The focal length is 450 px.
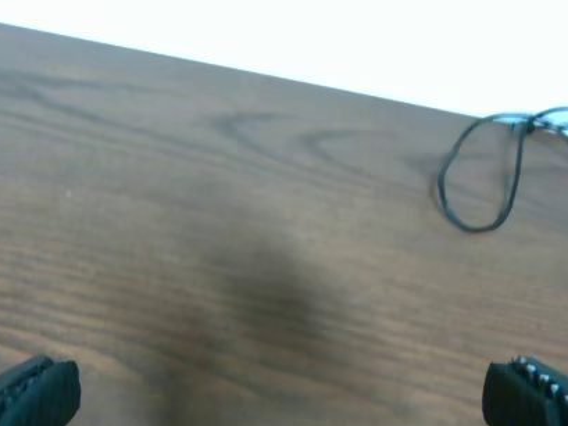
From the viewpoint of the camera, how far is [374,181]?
16.96 inches

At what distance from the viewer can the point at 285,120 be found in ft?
1.531

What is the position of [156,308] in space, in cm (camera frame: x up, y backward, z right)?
(-6.7, -31.2, -8.9)

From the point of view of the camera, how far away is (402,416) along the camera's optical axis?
292 millimetres

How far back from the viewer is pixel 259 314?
0.323 meters

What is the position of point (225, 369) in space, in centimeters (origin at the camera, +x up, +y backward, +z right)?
(-10.3, -29.3, -3.8)

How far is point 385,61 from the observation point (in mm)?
487

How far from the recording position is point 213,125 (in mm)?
444

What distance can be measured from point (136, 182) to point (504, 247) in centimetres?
32.9

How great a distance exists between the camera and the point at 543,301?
1.221ft

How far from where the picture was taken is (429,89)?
0.508 m

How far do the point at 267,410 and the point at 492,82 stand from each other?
41.6 cm

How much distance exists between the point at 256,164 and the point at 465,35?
9.92 inches

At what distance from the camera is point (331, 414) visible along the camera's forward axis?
28.5 cm

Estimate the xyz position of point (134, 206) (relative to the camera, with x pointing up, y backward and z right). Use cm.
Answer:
(0.5, -36.6, -12.1)

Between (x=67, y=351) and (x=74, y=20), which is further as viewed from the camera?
(x=74, y=20)

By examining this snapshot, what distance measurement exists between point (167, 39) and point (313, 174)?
0.746 ft

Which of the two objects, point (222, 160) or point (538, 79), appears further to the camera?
point (538, 79)

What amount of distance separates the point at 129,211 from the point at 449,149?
0.329 metres

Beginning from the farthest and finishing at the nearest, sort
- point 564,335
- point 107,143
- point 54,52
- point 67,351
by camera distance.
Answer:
1. point 54,52
2. point 107,143
3. point 564,335
4. point 67,351

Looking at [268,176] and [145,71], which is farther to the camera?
[145,71]

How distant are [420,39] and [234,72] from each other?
0.200 meters

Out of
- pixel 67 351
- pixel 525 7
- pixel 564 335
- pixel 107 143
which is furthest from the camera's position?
pixel 525 7
